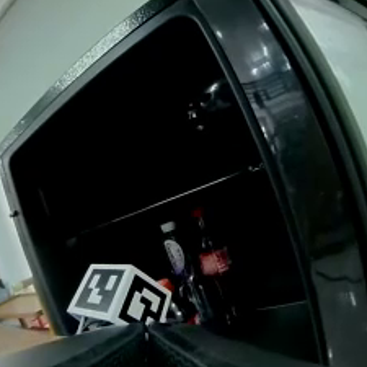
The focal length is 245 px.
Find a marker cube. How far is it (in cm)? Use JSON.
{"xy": [119, 301], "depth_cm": 23.5}
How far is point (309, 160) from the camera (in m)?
0.107
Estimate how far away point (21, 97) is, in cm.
137.0
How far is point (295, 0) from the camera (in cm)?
16.9
